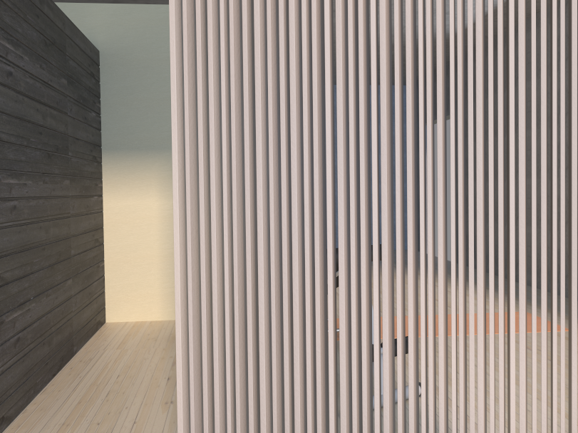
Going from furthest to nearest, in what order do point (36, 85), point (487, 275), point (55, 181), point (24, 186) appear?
point (487, 275)
point (55, 181)
point (36, 85)
point (24, 186)

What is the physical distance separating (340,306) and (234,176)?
1.41 feet

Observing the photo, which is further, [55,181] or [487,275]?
[487,275]

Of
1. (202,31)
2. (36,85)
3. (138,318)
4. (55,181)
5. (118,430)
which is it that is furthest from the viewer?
(138,318)

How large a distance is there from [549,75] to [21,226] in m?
5.03

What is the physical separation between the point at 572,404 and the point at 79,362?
3005mm

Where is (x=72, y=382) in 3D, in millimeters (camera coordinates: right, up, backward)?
(-1182, -904, -3485)

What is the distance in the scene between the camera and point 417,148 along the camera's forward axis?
33.8 feet

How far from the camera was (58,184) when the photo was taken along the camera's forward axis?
3.73 m

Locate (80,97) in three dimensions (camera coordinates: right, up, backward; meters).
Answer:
(-1.41, 0.80, -4.30)

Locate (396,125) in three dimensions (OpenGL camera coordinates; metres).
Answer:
(0.28, 0.24, -1.63)

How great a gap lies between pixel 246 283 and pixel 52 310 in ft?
7.55

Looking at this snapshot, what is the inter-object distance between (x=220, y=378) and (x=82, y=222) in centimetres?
298

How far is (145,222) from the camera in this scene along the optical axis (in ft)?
16.6

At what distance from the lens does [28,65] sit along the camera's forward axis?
3.20 m

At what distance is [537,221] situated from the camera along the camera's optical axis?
633 cm

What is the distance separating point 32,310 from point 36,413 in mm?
509

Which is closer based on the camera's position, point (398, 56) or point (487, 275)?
point (398, 56)

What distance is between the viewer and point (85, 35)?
448cm

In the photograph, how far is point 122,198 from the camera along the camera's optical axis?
16.5ft

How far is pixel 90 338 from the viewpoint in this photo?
4.49 meters

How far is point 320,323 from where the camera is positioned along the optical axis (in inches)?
64.1

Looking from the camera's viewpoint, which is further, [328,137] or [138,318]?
[138,318]
